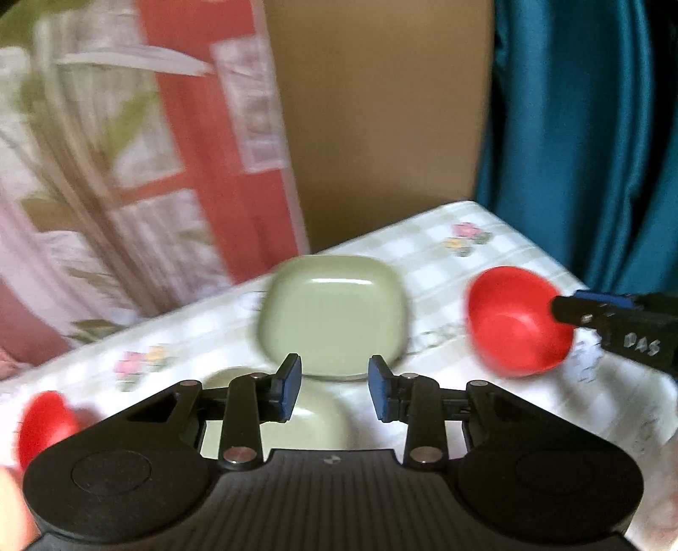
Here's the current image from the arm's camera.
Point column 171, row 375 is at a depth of 29.7cm.
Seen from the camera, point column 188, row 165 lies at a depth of 29.6cm.
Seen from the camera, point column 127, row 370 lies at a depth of 30.4cm.
